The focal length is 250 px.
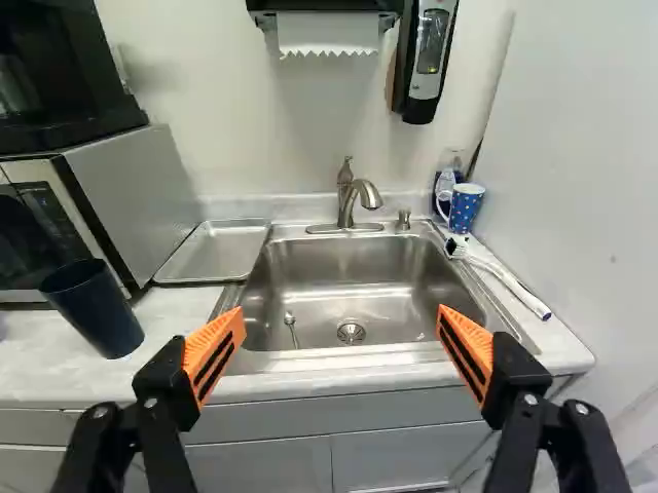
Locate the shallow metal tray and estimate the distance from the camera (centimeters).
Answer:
(216, 252), 71.4 centimeters

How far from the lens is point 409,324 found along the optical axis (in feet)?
2.496

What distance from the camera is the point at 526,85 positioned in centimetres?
57.0

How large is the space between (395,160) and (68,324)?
0.947 m

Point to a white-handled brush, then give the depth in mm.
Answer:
(501, 274), 604 mm

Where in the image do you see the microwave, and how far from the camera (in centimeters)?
(135, 195), 53.3 centimeters

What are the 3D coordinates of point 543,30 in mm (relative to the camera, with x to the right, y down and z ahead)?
(443, -494, 507)

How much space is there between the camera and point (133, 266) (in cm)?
52.2

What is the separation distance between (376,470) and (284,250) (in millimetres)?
652

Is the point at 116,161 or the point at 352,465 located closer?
the point at 116,161

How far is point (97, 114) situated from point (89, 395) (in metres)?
0.521

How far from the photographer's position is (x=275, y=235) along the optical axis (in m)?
0.802

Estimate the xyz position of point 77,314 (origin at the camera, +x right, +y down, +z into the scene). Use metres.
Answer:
(-0.406, 0.089, 0.371)

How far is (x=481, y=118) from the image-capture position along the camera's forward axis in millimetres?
754

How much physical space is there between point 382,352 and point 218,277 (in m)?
0.428

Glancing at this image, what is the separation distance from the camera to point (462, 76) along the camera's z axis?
0.690 meters

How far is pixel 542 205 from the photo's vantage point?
21.41 inches

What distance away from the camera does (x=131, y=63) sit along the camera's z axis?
2.047 feet

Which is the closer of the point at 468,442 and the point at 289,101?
the point at 468,442

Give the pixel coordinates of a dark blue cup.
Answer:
[94, 307]

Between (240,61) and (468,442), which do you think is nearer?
(468,442)

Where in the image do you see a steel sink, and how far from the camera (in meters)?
(360, 299), 0.843 meters

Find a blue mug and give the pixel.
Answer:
(467, 209)
